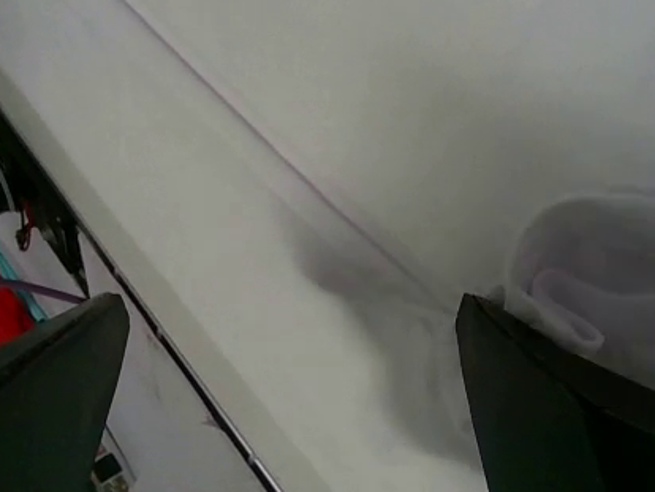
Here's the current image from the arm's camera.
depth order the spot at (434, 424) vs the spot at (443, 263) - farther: the spot at (434, 424)
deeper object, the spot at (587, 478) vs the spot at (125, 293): the spot at (125, 293)
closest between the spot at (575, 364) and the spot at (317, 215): the spot at (575, 364)
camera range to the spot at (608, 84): 10.1 centimetres
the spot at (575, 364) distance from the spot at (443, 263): 5.5 centimetres
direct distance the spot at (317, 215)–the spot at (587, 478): 11.9 centimetres
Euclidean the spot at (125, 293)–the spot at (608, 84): 34.8 centimetres
